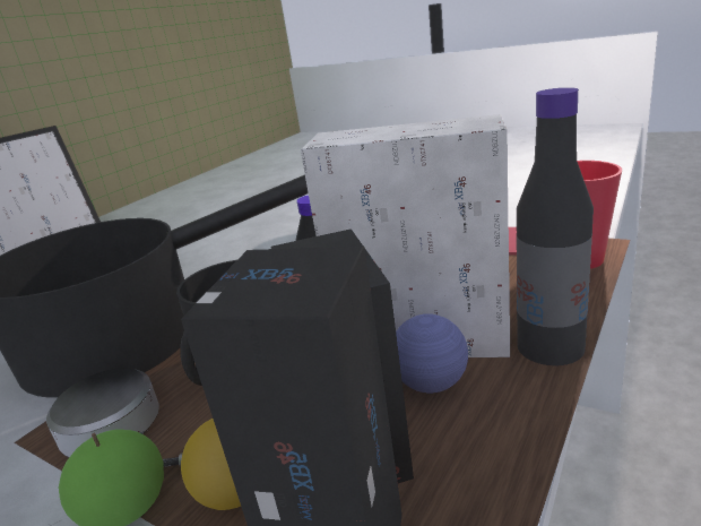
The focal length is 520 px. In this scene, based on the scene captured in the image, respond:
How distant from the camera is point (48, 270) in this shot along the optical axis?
63.6cm

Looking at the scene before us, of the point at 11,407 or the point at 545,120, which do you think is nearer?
the point at 545,120

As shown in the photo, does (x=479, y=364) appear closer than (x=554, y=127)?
No

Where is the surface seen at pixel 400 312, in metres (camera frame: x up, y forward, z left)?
(-0.046, 0.478, -0.047)

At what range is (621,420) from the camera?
59.50 inches

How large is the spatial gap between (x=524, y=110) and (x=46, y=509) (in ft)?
4.122

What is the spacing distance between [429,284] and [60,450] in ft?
1.127

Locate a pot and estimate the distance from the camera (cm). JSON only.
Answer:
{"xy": [103, 307], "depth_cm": 49.8}

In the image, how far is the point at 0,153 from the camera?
2.699ft

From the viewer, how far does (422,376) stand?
418 millimetres

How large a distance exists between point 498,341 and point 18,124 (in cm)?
92.6

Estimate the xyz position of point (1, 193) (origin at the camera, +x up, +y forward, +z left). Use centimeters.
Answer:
(10.7, 82.2, 54.2)

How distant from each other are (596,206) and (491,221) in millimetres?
210

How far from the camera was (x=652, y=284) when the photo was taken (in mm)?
2150

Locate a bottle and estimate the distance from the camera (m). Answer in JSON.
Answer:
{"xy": [554, 239], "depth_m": 0.409}

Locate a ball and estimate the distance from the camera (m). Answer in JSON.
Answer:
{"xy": [431, 353], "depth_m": 0.414}

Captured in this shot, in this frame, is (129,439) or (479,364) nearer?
(129,439)

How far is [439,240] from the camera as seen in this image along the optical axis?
0.440 metres

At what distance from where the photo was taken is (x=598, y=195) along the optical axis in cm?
55.7

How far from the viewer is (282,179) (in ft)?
3.838
